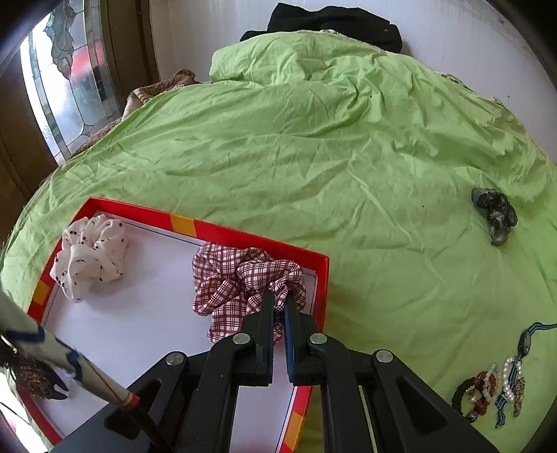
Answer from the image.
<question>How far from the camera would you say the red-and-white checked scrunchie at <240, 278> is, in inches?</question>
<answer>5.2 inches</answer>
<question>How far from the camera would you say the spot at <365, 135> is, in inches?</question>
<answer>12.1 inches</answer>
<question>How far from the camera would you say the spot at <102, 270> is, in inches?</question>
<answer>5.2 inches</answer>
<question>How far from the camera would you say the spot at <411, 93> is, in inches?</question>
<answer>9.6 inches</answer>
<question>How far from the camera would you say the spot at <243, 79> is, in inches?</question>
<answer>14.7 inches</answer>
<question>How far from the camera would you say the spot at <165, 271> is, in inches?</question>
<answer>6.4 inches</answer>
